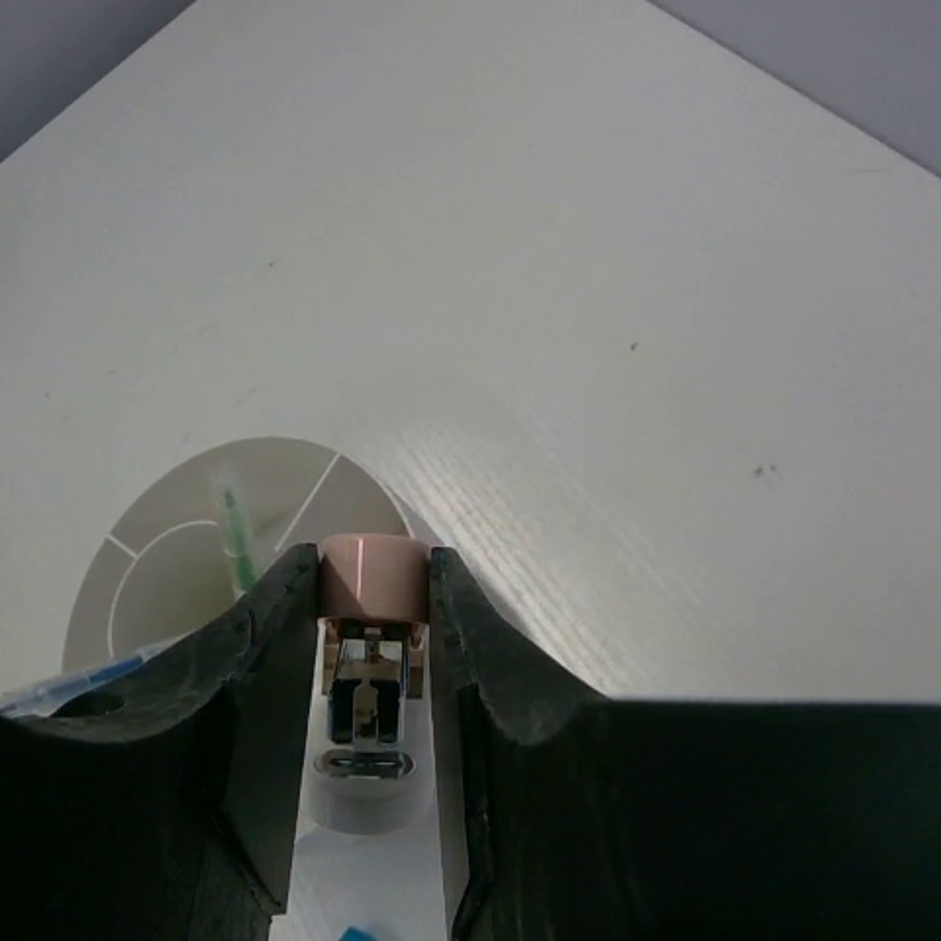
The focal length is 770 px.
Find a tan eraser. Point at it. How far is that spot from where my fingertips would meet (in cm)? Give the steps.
Where the fingertips would meet: at (373, 564), depth: about 14.9 cm
Tan eraser: at (375, 577), depth: about 14.0 cm
Forward = object depth - fingertip depth = 14.0 - 14.9 = -0.9 cm
Right of the fingertips: about 0.1 cm
Down from the fingertips: about 0.1 cm
Total distance = sqrt(forward^2 + right^2 + down^2) = sqrt((-0.9)^2 + 0.1^2 + 0.1^2) = 0.9 cm
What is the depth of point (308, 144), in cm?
49.4
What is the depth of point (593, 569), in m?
0.32
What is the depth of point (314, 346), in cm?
42.6
